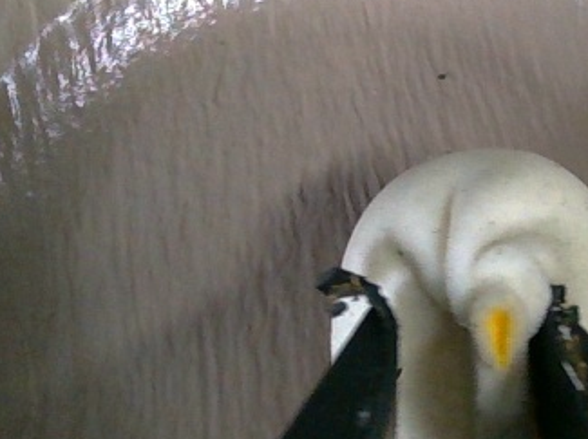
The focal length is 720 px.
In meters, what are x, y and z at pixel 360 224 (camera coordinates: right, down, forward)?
(0.010, 0.001, 0.108)

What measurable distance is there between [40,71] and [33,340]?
0.054 meters

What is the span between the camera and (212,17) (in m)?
0.163

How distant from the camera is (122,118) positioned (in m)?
0.158

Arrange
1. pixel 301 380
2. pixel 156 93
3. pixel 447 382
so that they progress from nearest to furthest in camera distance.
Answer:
pixel 447 382 < pixel 301 380 < pixel 156 93

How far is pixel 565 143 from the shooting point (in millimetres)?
150

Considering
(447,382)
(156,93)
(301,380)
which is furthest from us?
(156,93)

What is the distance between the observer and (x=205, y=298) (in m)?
0.146

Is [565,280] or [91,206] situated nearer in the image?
[565,280]

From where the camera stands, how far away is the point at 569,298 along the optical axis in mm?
92

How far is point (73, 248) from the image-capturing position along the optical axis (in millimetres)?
149

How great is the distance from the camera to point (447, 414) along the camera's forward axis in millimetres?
91

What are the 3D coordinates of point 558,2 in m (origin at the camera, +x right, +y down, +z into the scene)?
(0.059, -0.049, 0.154)

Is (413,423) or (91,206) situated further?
(91,206)

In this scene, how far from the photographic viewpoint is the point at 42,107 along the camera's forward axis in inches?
6.06

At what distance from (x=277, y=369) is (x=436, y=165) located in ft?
0.188

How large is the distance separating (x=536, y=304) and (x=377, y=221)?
2.7 cm

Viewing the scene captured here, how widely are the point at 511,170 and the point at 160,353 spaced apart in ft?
0.258

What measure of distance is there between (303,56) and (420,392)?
0.093 meters

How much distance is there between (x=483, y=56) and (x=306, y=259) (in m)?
0.061

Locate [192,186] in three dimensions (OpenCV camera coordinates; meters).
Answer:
(-0.021, -0.007, 0.154)

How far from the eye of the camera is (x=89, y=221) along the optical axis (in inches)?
5.96
